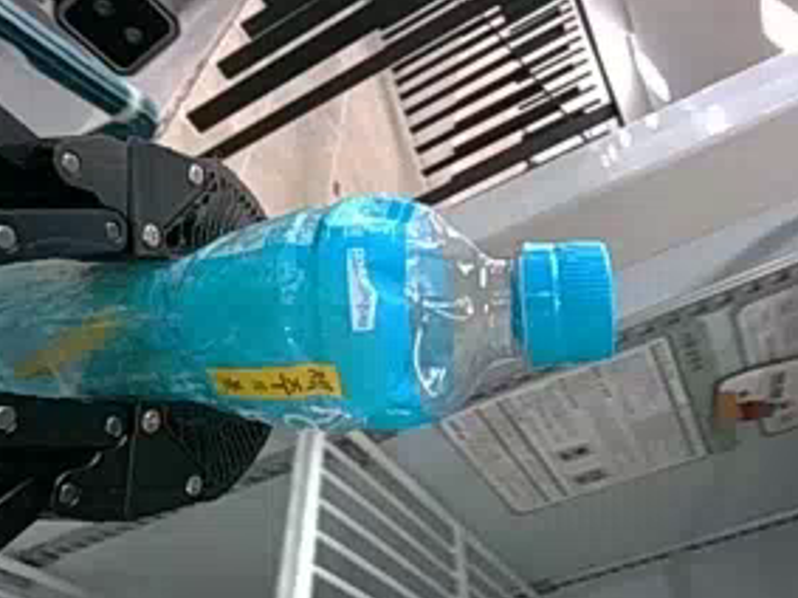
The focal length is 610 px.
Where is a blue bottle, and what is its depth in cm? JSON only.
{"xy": [331, 322], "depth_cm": 10.7}
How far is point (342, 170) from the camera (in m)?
2.170
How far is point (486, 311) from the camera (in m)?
0.118
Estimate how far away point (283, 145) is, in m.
1.748
